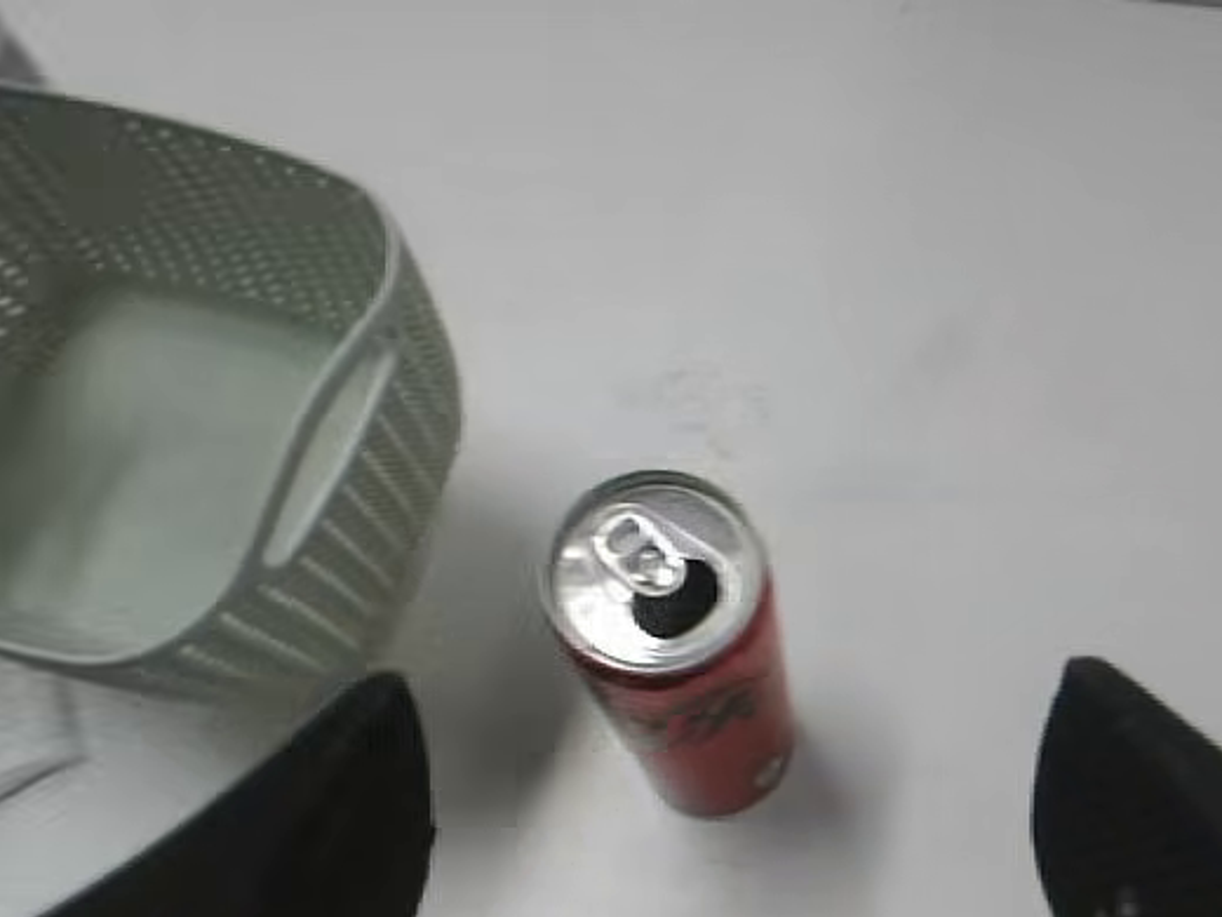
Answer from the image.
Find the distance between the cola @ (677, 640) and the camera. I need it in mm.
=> About 264 mm from the camera.
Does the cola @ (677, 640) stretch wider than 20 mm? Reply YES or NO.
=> YES.
